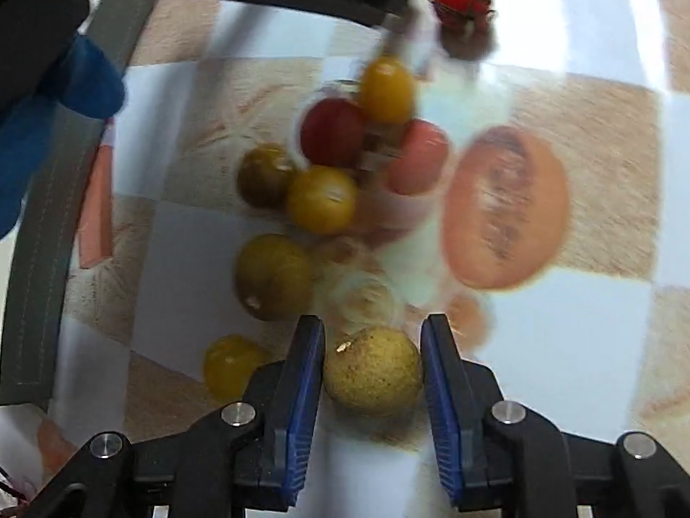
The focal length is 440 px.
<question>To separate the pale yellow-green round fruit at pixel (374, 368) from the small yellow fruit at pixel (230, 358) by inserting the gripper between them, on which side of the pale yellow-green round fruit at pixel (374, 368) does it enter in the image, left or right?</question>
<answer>Left.</answer>
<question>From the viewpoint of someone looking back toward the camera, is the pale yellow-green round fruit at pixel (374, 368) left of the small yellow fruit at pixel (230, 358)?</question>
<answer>Yes.</answer>
